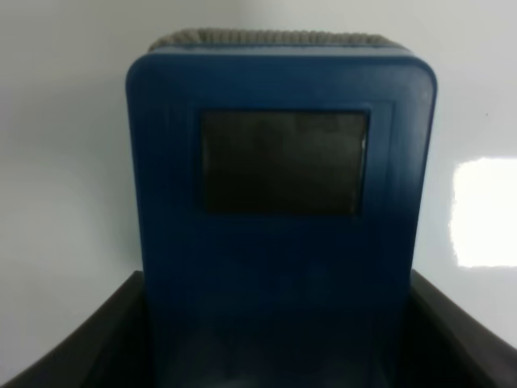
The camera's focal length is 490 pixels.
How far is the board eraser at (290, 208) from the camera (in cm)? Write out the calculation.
True span ≈ 5.3 cm
Endpoints: (138, 208), (418, 208)
Apparent span = 418 - 138 = 280 px
Distance = focal length × true span / apparent span = 490 × 5.3 / 280 = 9.3 cm
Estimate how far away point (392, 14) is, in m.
0.16
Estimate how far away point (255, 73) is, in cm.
8.5
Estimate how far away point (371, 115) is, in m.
0.09
